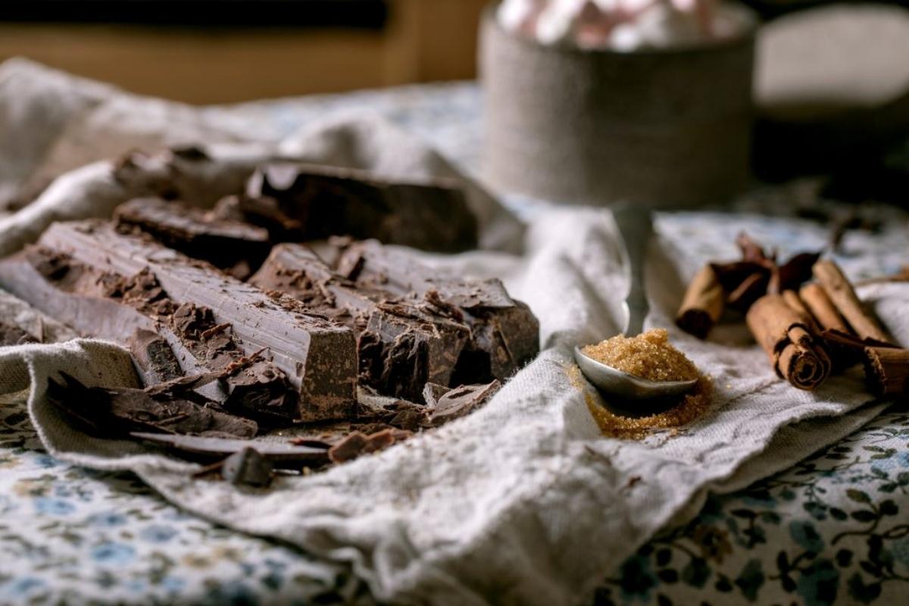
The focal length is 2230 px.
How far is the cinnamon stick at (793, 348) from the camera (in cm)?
59.3
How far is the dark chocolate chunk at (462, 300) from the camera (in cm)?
59.1
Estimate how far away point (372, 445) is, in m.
0.550
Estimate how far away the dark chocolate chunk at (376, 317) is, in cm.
58.2
